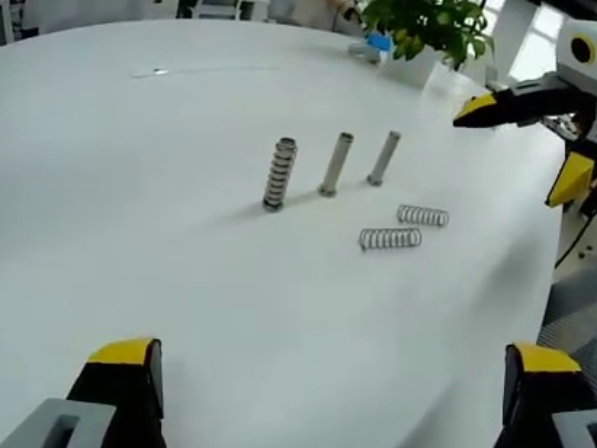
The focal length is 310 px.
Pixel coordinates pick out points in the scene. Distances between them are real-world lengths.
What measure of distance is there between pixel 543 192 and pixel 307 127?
0.47m

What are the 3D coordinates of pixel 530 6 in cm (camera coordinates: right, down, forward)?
(389.5, -379.0, 314.3)

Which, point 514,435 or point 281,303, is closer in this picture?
point 514,435

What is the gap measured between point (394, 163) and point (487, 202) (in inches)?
5.36

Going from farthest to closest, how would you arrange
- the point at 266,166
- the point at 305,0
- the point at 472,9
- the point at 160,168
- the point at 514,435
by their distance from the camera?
the point at 305,0 → the point at 472,9 → the point at 266,166 → the point at 160,168 → the point at 514,435

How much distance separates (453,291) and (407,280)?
42mm

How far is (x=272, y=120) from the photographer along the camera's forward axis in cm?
36.4

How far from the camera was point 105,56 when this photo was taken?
441mm

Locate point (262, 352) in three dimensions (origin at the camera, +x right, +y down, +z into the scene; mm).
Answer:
(-21, 69, 156)

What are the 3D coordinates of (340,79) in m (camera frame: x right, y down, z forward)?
(0.083, -0.307, 0.598)

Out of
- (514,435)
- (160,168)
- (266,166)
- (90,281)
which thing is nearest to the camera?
(514,435)

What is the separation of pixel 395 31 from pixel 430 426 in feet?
2.65

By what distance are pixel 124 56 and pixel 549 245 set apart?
2.539ft

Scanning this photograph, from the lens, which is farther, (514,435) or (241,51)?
(241,51)

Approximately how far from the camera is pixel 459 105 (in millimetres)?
767

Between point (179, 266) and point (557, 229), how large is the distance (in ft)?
1.63

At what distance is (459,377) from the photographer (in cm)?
16.0

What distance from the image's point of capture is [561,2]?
8.710 ft

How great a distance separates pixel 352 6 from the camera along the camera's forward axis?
123.5cm

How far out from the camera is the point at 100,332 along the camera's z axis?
0.14 m

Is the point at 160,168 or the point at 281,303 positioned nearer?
the point at 281,303

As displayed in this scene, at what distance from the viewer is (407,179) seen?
13.01 inches

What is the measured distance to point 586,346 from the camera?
16.8 cm
